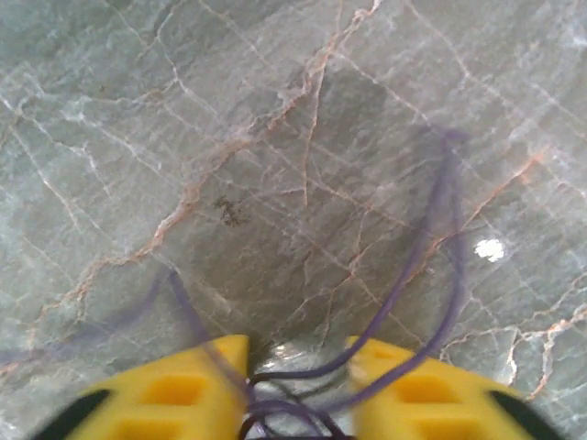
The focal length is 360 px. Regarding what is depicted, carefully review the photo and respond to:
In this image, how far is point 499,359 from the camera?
0.299ft

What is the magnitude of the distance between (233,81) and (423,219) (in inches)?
2.06

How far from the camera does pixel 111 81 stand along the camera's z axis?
0.254 feet

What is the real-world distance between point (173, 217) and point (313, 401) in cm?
6.1

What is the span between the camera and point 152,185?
0.083 metres

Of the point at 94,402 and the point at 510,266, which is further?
the point at 510,266

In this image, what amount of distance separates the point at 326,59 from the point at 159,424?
75 millimetres

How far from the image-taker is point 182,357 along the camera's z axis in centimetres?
7.7

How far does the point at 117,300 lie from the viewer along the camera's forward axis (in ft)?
0.299

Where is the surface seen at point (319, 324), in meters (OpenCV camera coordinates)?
(0.006, 0.027, 0.091)

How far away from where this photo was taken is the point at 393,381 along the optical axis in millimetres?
70

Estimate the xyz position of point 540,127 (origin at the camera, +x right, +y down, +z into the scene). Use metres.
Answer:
(0.052, -0.019, 0.076)

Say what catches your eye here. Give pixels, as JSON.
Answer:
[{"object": "purple cable", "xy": [411, 263]}]

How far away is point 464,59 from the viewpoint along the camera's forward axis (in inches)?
2.90

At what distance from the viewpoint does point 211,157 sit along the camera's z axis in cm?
8.1

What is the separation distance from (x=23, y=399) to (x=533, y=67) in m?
0.153
